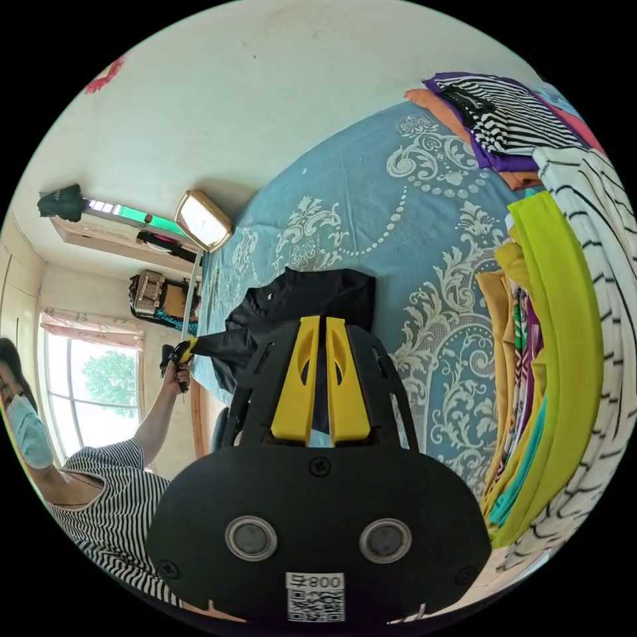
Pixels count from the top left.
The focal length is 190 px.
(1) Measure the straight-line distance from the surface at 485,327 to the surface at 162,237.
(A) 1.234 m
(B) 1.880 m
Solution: B
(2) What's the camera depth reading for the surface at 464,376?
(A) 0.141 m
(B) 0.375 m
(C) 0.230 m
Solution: C
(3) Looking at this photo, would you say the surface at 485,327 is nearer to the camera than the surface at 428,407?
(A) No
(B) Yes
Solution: B
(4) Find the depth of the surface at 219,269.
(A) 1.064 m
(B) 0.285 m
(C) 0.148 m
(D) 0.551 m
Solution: A
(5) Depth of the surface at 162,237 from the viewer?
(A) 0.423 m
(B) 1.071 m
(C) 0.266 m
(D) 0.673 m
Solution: B
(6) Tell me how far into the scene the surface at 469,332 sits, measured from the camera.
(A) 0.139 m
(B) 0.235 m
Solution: B
